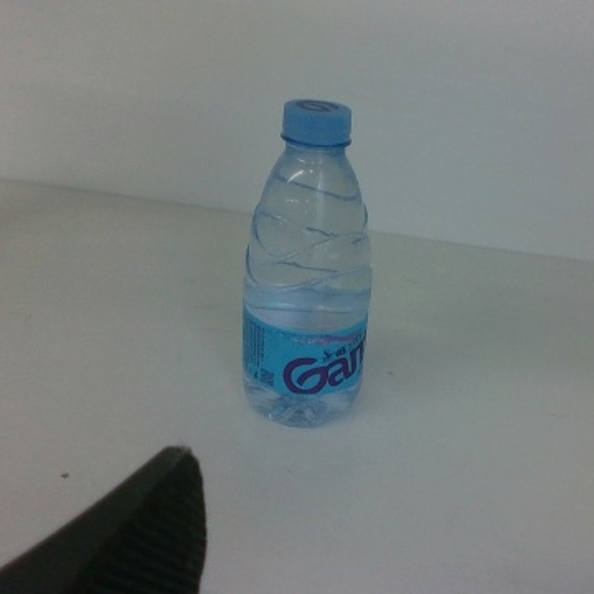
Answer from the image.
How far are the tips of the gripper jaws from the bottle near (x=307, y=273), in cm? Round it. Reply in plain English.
25cm.
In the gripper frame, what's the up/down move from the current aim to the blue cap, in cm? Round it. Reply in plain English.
About 3cm up.
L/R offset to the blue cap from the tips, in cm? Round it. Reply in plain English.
Something like 4cm left.
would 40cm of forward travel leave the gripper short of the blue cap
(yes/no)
No
